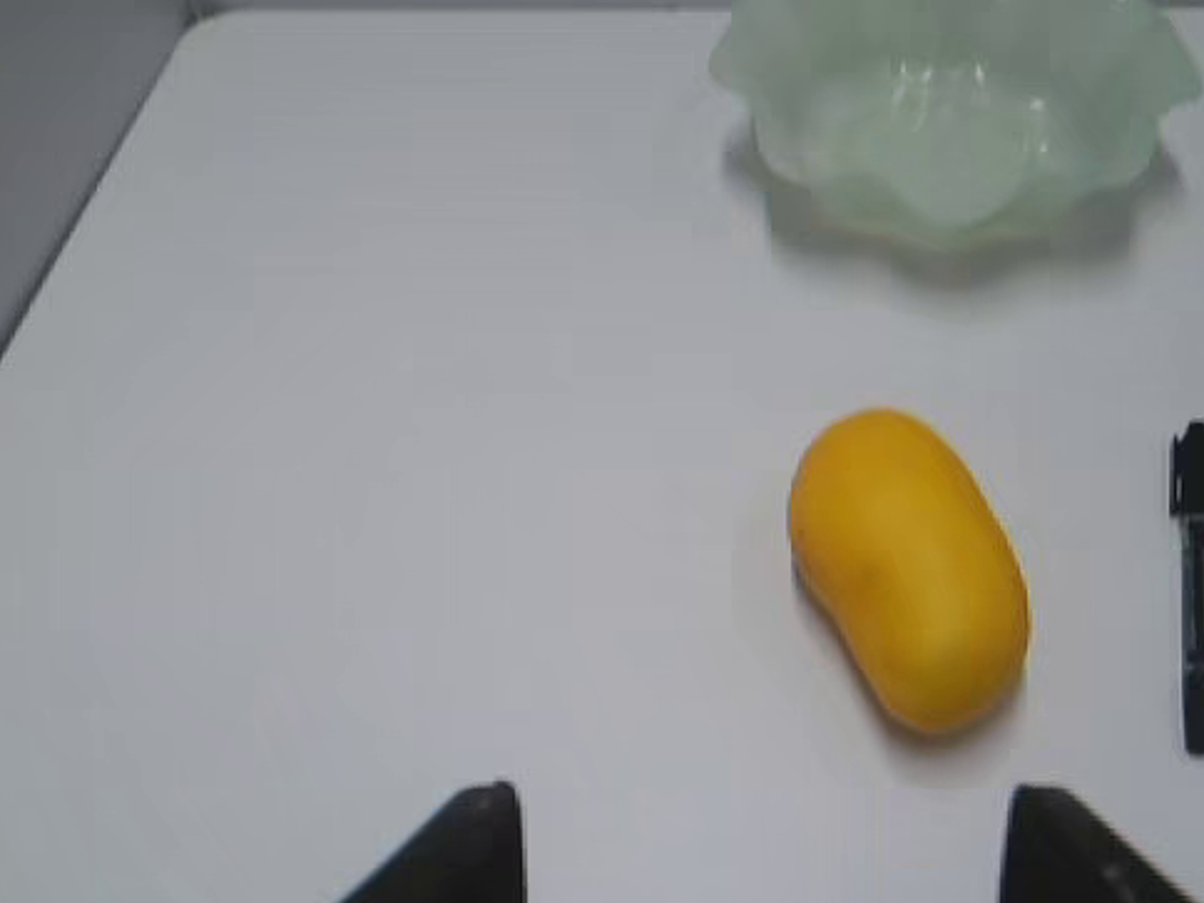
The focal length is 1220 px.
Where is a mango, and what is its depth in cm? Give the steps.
Pixel: (906, 558)
Edge pixels: (824, 430), (997, 703)
Size in pixels = sqrt((997 - 824)**2 + (703 - 430)**2) = 323 px
Real size ~ 10.7 cm
Distance = focal length * real size / size in pixels = 1220 * 10.7 / 323 = 40.4 cm
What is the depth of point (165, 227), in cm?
55.2
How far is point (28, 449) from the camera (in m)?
0.467
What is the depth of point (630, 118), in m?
0.607
